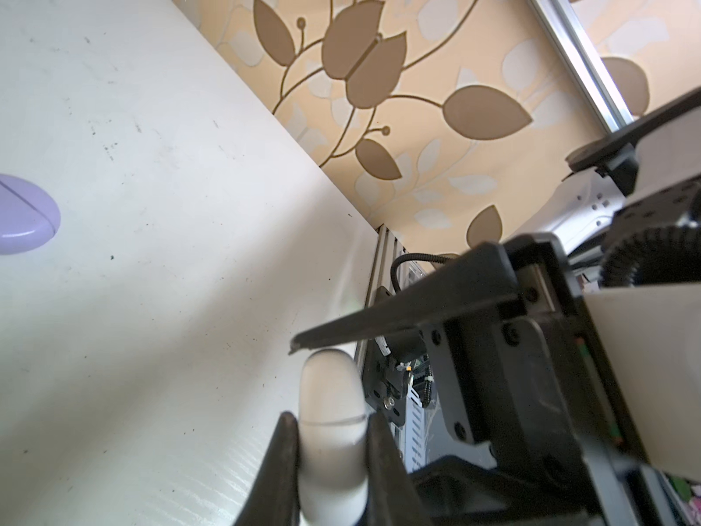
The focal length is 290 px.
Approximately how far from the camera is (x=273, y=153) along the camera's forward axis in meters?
0.46

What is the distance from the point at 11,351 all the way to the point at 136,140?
0.21 metres

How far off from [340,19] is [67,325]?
57.2 centimetres

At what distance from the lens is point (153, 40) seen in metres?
0.38

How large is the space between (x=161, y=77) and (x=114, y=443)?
38.5 centimetres

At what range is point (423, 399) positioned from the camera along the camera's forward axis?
0.42m

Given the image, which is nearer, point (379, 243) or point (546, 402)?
point (546, 402)

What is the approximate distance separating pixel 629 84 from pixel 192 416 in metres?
0.73

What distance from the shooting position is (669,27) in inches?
17.83

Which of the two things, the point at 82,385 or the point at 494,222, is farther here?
the point at 494,222

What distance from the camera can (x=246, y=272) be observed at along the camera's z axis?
0.30 meters

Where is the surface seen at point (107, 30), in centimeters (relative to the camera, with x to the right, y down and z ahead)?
(-28.5, -25.5, 32.7)

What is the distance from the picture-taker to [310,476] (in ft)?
0.25

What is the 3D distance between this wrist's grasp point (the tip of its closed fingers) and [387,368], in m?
0.30

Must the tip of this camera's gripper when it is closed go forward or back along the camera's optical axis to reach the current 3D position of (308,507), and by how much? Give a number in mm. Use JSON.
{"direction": "back", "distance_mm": 19}

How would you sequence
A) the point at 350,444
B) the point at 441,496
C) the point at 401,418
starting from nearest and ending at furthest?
the point at 350,444 → the point at 441,496 → the point at 401,418

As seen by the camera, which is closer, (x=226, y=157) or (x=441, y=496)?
(x=441, y=496)

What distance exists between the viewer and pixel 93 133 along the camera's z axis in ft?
0.82

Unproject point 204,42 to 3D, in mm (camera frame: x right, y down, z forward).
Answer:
(-249, -351, 484)

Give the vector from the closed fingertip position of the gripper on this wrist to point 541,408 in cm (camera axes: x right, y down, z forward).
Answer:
(6.7, -0.7, 0.4)

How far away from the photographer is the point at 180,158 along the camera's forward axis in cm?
31.3

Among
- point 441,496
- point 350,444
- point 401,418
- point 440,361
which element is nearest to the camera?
point 350,444

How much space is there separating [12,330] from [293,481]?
0.642 feet

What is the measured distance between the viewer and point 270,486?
0.214 ft

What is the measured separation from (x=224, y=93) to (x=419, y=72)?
1.103ft

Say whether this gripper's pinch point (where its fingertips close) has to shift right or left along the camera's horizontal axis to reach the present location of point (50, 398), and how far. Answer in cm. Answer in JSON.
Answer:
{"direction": "left", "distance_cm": 16.0}

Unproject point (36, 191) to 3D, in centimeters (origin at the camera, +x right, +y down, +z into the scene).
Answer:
(-20.4, -4.4, 17.8)
